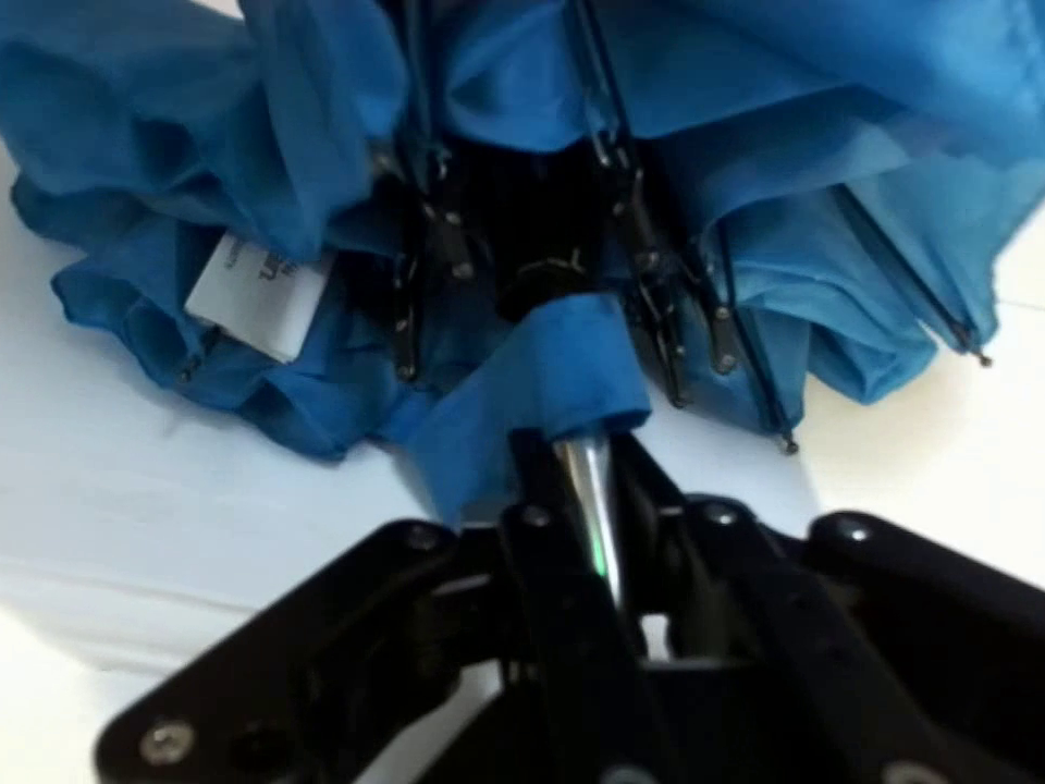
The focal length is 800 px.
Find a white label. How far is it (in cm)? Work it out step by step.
Position in the image: (254, 295)
Endpoints: (205, 268), (315, 311)
Size in pixels = √((315 − 205)² + (311 − 268)²) = 118 px
True size ≈ 2.7 cm
Depth = focal length × true size ÷ size in pixels = 800 × 2.7 ÷ 118 = 18.3 cm
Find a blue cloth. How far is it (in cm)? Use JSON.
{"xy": [224, 159], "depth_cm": 16.0}
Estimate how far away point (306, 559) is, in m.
0.18
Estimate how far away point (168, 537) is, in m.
0.18
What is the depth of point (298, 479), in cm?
19.9
